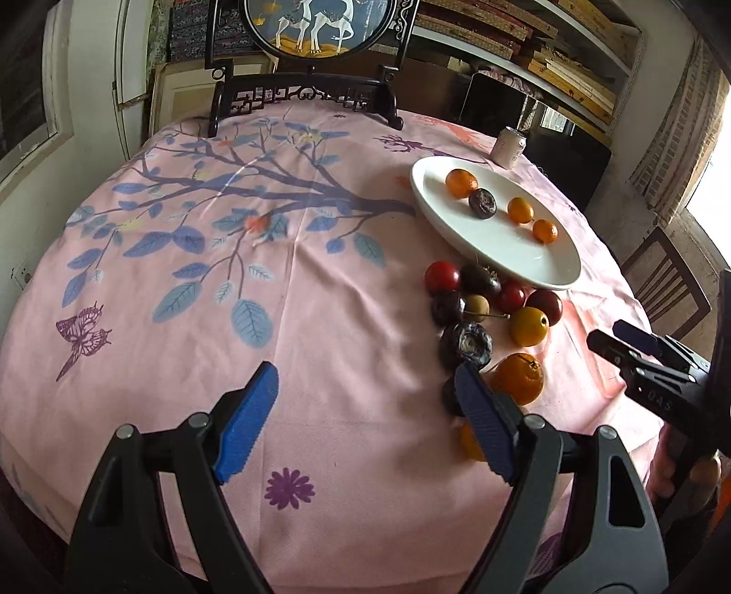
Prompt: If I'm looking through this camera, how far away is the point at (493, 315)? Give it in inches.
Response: It's roughly 9.4 in from the lens.

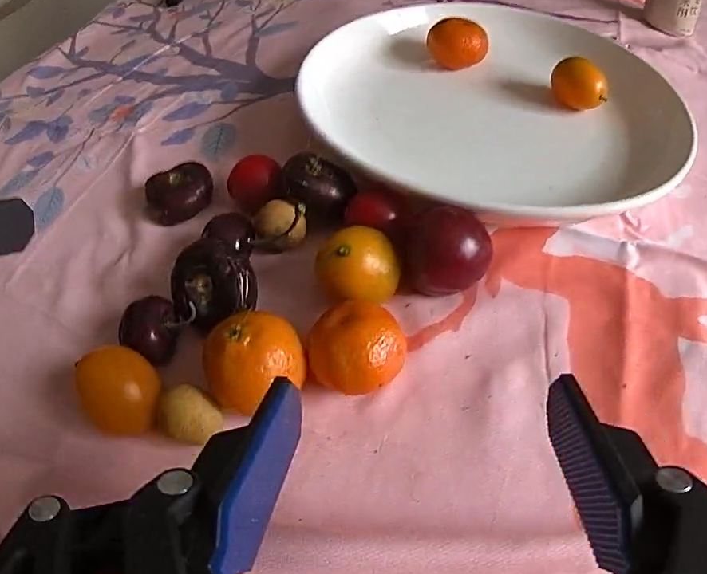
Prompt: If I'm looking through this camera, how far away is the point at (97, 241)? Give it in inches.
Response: It's roughly 10.3 in from the lens.

